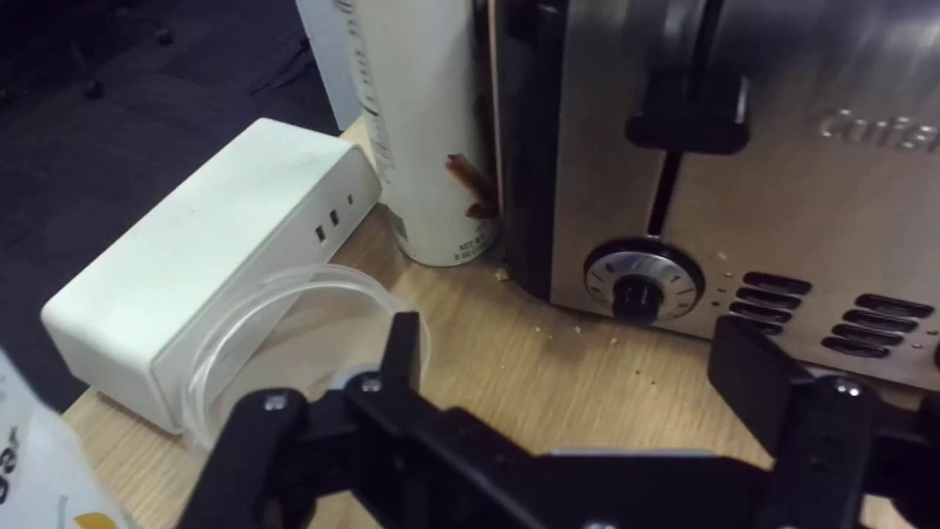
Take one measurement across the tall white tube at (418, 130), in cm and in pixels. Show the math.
Real size: about 5.3 cm
Edges: (370, 135), (477, 124)
Size in the image = sqrt((477 - 370)^2 + (135 - 124)^2) = 108 px
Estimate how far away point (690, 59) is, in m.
0.16
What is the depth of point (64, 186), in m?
1.78
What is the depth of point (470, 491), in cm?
8.1
